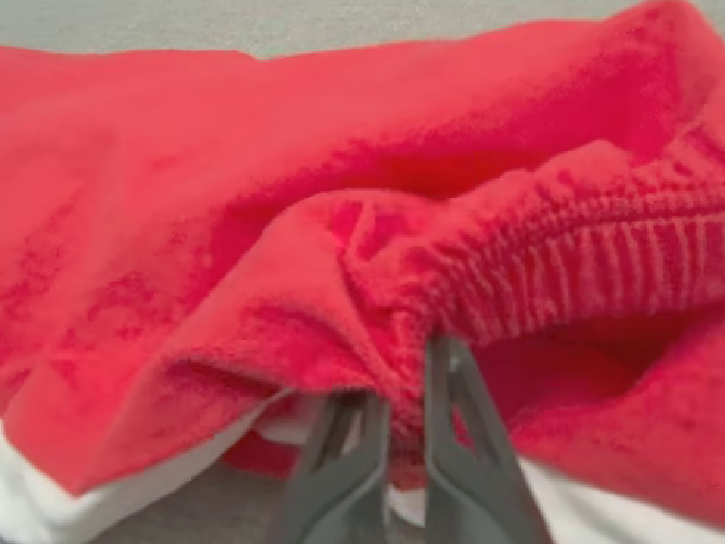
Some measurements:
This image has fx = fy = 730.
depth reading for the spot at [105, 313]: 0.142 m.
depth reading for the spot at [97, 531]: 0.136 m.
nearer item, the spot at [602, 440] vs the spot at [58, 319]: The spot at [602, 440].
